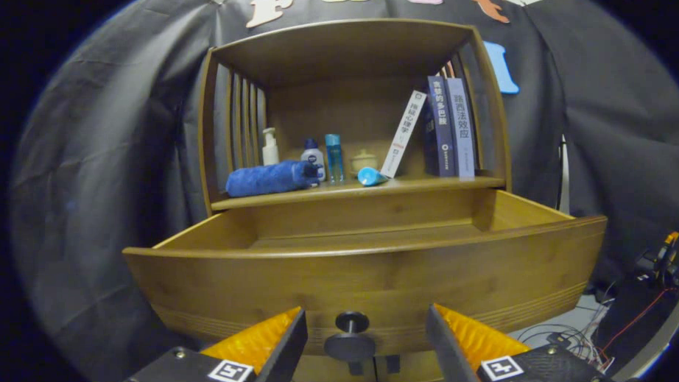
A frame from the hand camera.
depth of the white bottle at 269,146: 66.2 cm
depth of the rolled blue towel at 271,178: 44.8 cm
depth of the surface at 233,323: 15.9 cm
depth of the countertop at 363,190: 37.9 cm
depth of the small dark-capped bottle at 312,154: 67.3 cm
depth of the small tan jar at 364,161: 62.4 cm
